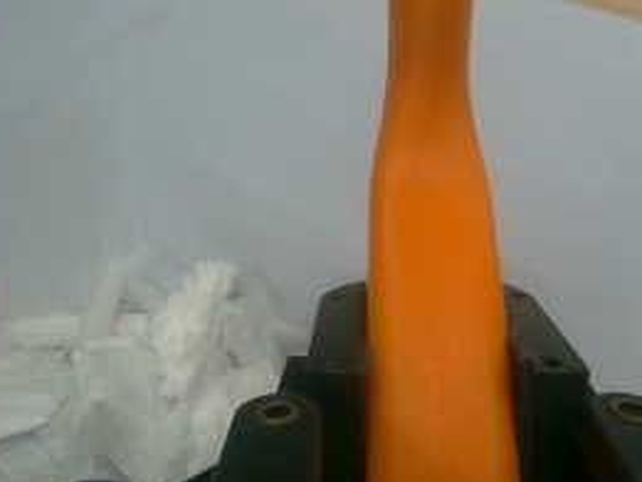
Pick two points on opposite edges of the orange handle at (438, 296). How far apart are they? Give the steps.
Real size ≈ 2.2 cm
Opposite edges: (371, 296), (502, 296)
Size in pixels = 502 − 371 = 131 px
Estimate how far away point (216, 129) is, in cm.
24.3
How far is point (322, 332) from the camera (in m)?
0.089
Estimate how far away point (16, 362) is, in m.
0.188
